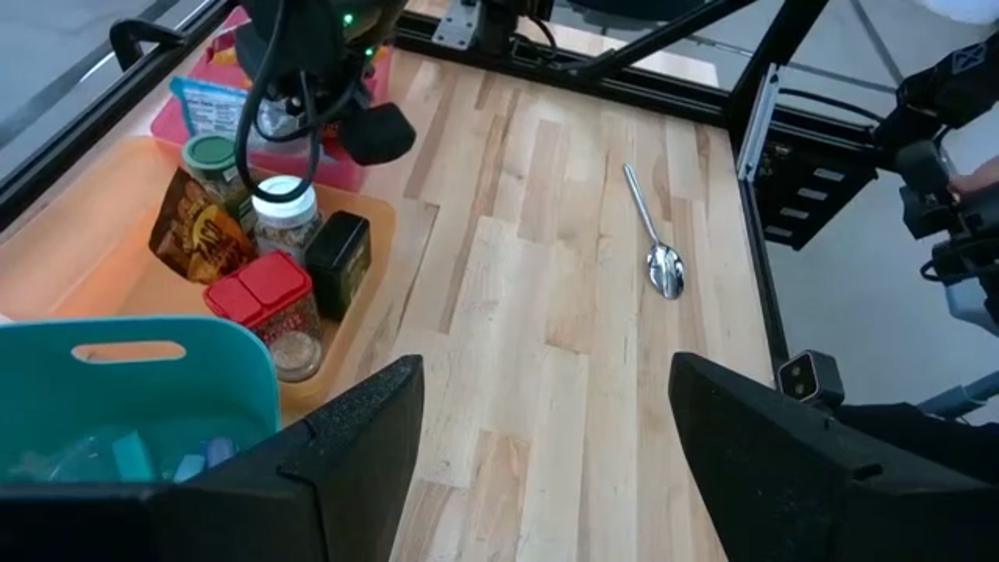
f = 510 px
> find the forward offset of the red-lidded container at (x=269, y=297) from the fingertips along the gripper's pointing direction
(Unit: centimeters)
Still 23.7 centimeters.
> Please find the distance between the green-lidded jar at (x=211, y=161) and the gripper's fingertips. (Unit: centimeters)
38.5 centimeters from the fingertips.
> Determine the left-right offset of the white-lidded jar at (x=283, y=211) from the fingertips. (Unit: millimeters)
Just about 175 millimeters to the left.
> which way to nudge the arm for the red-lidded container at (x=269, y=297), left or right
Left, as far as I can tell.
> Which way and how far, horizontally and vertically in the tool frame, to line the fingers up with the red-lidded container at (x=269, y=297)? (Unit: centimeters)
Move 17.8 centimeters to the left and 7.5 centimeters down.
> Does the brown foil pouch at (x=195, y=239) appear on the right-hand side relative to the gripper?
No
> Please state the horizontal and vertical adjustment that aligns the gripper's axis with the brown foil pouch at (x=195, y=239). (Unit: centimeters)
The sideways and vertical offset from the gripper's axis to the brown foil pouch at (x=195, y=239) is 24.1 centimeters to the left and 4.0 centimeters down.
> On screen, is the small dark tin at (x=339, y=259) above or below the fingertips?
The small dark tin at (x=339, y=259) appears above the fingertips in the photo.
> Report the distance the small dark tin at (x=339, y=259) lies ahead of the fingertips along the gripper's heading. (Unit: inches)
10.8 inches from the fingertips.
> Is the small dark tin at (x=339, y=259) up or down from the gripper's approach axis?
In the end effector's frame, the vertical direction toward the small dark tin at (x=339, y=259) is down.
